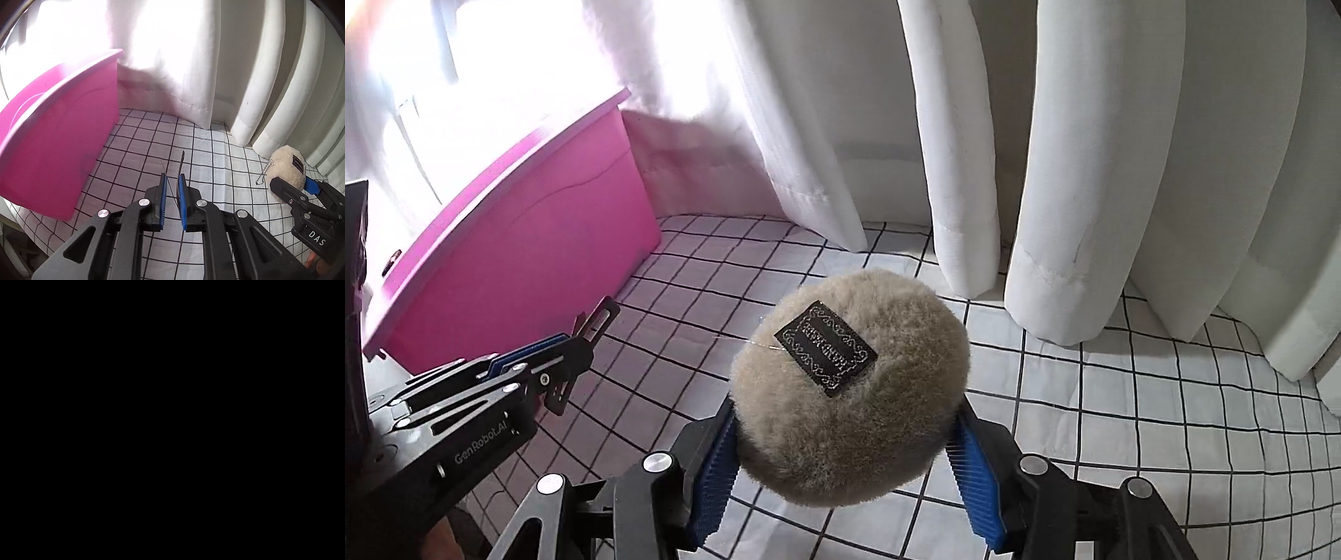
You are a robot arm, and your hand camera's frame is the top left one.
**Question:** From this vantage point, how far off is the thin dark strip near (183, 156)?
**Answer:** 10.8 inches

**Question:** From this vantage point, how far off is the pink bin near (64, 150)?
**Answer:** 5.6 inches

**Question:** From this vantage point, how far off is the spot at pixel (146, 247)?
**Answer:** 6.2 inches

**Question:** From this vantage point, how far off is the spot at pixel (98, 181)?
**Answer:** 8.8 inches

